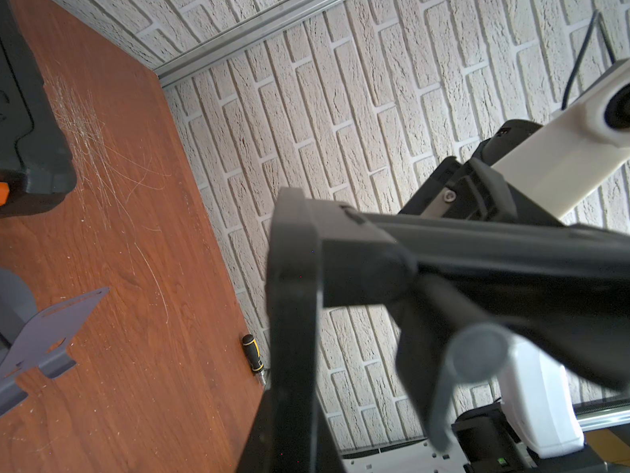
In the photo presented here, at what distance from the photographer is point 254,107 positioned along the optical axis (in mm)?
616

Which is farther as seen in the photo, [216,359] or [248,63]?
[248,63]

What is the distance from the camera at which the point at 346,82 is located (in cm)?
60.5

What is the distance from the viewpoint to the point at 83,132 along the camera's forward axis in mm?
316

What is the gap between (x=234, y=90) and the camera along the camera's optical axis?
61.2 centimetres

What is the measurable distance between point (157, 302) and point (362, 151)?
49.5cm

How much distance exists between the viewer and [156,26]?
1.597 feet

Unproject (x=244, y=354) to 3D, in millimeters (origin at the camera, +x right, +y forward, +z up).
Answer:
(-155, 568, -242)

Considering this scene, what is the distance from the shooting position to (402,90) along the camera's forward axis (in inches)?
23.73

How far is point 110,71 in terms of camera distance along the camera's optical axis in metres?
0.41

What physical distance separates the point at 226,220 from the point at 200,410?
39.0cm

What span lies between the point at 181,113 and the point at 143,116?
0.18 metres

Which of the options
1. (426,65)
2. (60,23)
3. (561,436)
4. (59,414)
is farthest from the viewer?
(426,65)

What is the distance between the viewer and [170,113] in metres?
0.56

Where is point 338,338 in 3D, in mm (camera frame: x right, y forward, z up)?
(54, 663, -236)

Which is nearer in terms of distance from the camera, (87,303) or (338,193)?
(87,303)

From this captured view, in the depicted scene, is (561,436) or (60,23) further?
(60,23)

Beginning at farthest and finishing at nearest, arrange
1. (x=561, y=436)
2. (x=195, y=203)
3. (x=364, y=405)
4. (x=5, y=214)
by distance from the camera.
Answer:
(x=364, y=405), (x=195, y=203), (x=561, y=436), (x=5, y=214)

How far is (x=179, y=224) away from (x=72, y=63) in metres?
0.25

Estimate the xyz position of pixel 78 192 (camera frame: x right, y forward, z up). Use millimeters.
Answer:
(-271, 285, 47)

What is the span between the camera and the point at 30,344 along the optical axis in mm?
153

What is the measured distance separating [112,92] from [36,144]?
0.28 metres

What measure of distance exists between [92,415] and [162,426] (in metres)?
0.10
